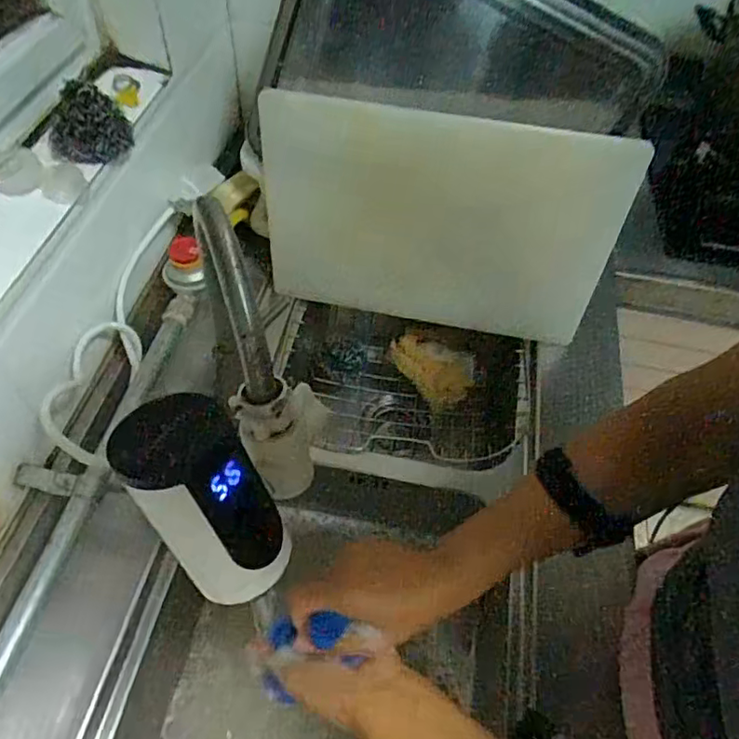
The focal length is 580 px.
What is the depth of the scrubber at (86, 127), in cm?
53.7
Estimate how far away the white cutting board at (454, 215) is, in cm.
66.0
